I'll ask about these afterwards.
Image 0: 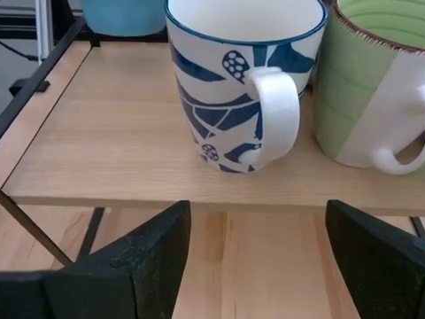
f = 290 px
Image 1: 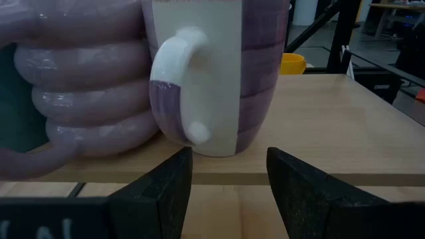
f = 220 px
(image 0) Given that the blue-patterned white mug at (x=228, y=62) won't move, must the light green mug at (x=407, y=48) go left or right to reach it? left
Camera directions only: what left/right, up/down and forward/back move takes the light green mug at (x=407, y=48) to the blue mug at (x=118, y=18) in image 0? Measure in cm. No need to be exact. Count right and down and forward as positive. -18, -7, 11
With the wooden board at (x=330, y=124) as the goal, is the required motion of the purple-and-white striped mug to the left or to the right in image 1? right
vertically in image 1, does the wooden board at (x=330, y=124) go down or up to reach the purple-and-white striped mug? up
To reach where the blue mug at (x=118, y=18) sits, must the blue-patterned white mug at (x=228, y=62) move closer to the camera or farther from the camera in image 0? farther
